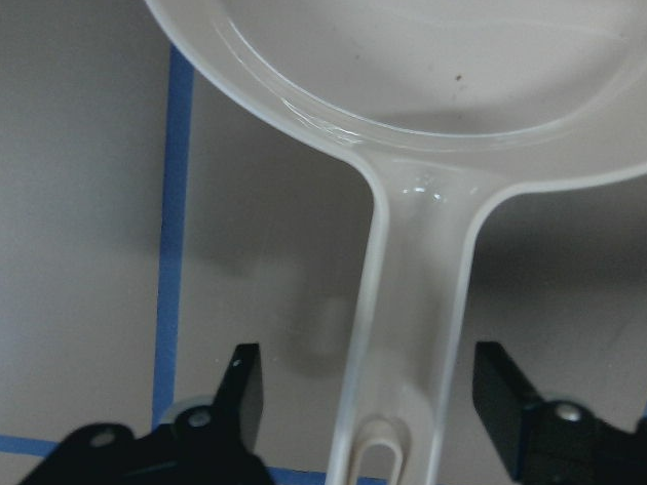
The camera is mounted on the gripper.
camera-to-pixel column 162, row 19 distance - 169 mm
pixel column 418, row 375 distance to camera - 154 mm
pixel column 400, row 347 vs pixel column 322, row 371 farther - pixel column 322, row 371
